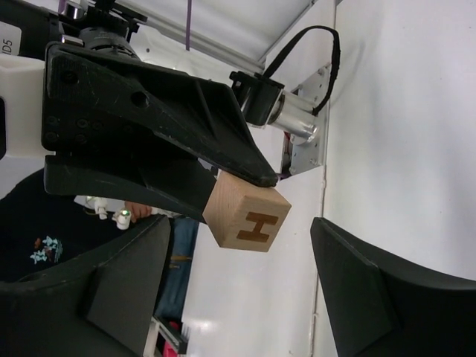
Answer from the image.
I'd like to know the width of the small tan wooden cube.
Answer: 4.0 cm
